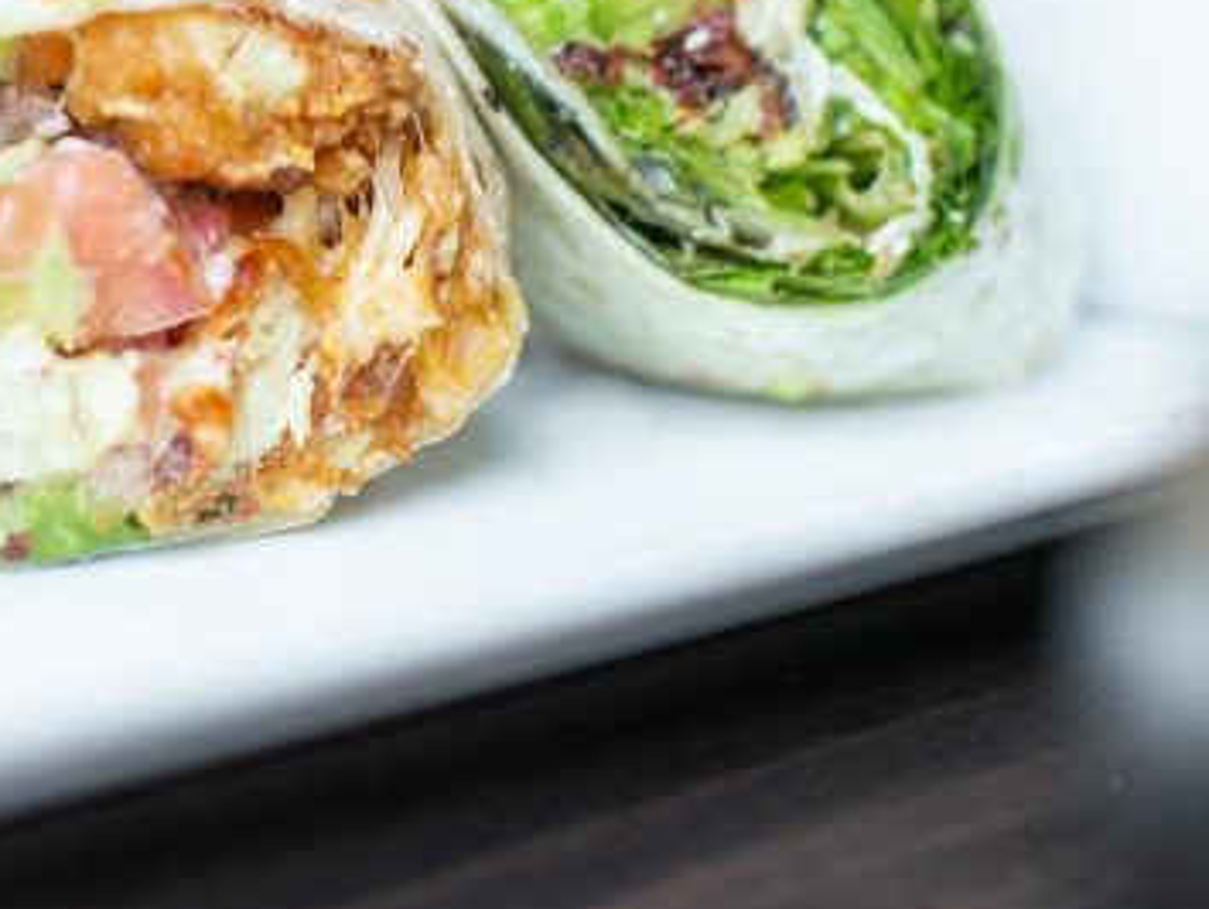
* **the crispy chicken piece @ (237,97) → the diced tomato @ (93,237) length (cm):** 1.9
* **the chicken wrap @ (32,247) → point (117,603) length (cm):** 3.5
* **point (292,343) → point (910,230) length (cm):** 6.7
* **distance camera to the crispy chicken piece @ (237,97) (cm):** 39.2
